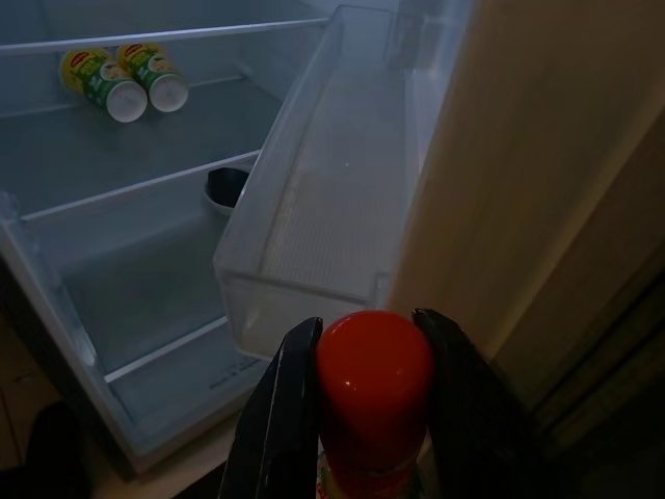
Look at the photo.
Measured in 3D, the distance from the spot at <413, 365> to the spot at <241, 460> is 4 cm.
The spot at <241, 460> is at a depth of 7 cm.
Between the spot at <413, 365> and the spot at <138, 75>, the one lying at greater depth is the spot at <138, 75>.
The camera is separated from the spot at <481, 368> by 8 cm.
